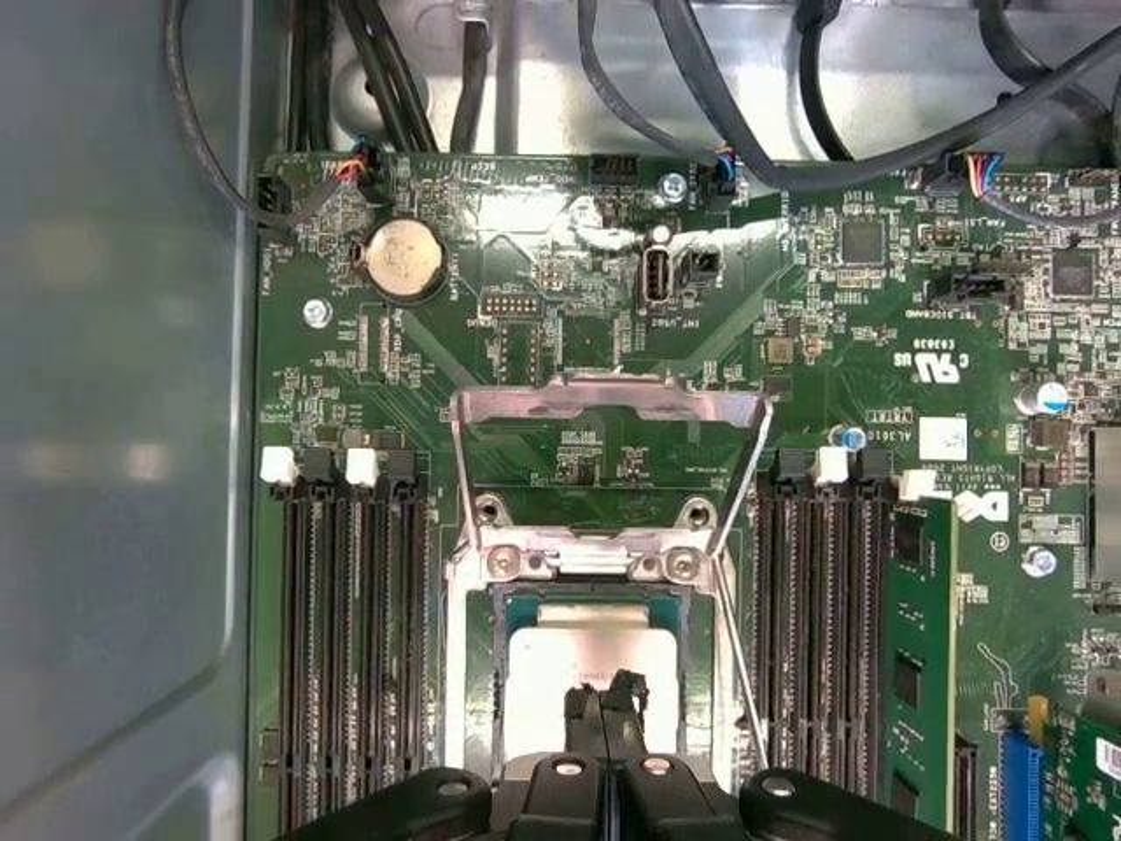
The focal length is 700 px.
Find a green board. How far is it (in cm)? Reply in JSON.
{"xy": [815, 316], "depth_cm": 18.7}
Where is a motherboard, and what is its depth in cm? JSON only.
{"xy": [578, 395], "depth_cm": 18.3}
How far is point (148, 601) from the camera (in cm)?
14.2
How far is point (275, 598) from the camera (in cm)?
18.2
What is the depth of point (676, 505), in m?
0.186
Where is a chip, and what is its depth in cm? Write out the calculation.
Location: (1072, 267)
Edge pixels: (1072, 249), (1072, 295)
Apparent size = 295 - 249 = 46 px
Real size ~ 1.3 cm
Depth = focal length * real size / apparent size = 700 * 1.3 / 46 = 19.8 cm
